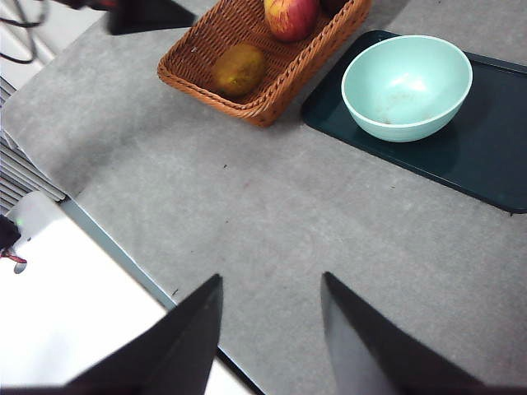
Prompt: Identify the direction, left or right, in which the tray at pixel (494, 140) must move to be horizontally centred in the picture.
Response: Left.

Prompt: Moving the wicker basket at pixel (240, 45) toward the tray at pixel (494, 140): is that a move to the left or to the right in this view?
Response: Right.

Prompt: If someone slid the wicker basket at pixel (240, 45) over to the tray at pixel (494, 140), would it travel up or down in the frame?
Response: Down.

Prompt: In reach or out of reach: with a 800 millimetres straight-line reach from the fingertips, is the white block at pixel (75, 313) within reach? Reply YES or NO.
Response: YES.

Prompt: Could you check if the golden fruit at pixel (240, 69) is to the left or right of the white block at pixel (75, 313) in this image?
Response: Right.

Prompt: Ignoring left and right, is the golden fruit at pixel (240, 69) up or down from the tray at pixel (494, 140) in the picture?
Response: Up.

